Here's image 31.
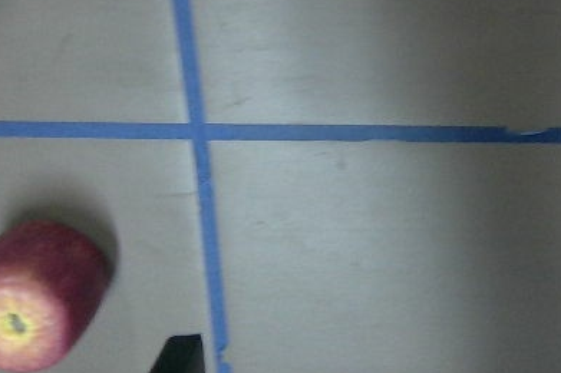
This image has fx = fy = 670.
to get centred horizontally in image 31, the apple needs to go right.
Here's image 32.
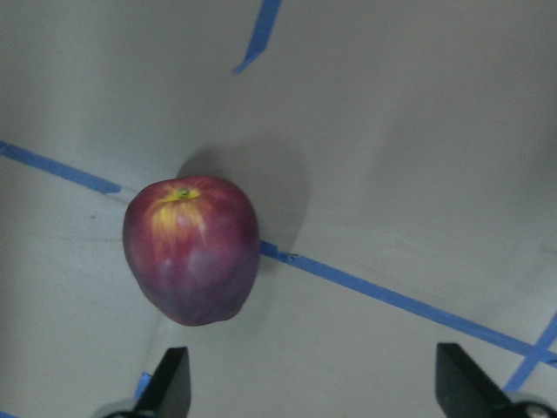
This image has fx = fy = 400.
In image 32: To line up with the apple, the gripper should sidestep left.
